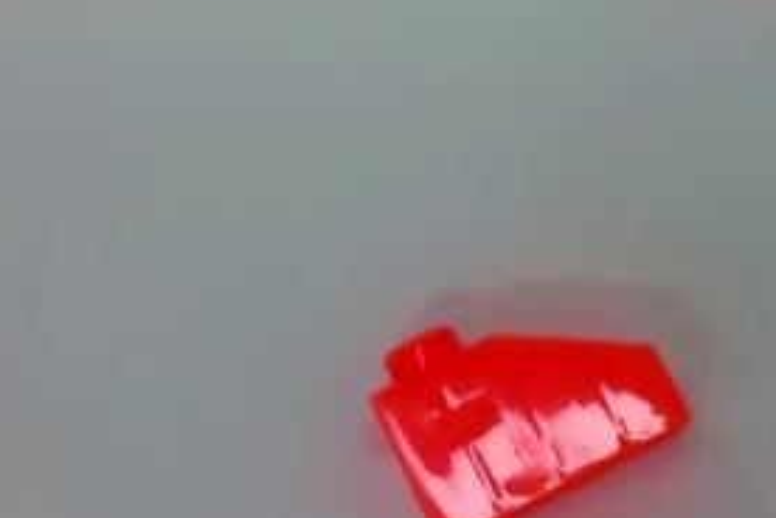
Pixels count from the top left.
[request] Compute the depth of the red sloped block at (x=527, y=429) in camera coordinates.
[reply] 7.6 inches
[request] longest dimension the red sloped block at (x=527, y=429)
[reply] 1.2 inches
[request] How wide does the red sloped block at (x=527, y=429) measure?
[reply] 0.8 inches
